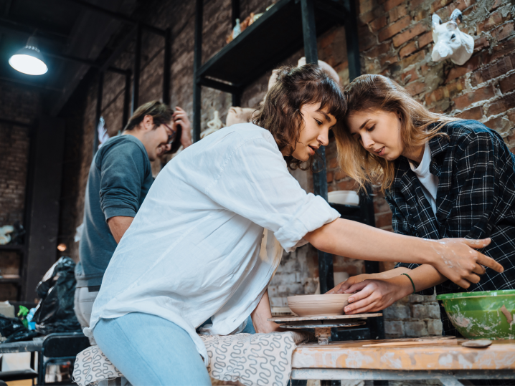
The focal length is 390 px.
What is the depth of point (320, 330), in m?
1.146
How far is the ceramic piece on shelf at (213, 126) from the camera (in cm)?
332.6
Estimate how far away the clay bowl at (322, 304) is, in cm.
115.7
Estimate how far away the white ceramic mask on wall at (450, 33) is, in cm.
192.5
